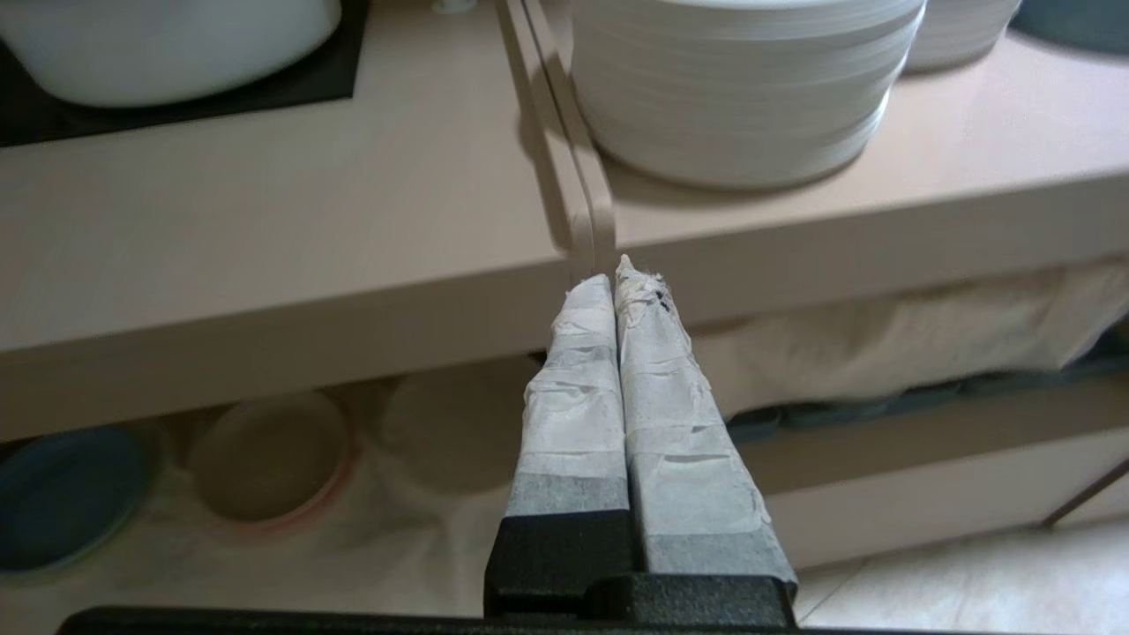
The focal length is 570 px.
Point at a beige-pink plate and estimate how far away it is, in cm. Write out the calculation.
Pixel: (268, 458)
Endpoints: (192, 476), (357, 442)
Size in the image = √((357 − 192)² + (476 − 442)²) = 168 px
Physical size ≈ 21.0 cm
Depth = focal length × physical size / size in the image = 570 × 21.0 / 168 = 71.2 cm
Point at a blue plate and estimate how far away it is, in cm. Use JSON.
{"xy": [63, 498], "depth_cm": 72.7}
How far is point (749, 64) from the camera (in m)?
0.330
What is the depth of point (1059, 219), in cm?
42.5
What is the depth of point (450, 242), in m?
0.384
